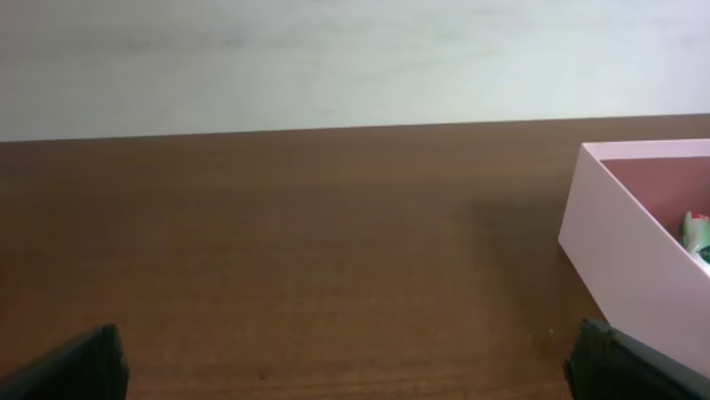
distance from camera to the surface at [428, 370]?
29.1 cm

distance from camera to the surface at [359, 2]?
54.1 cm

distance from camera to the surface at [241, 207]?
46.0 cm

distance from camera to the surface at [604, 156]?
34.8 cm

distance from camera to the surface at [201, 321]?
33.3 cm

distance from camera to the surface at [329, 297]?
34.9 cm

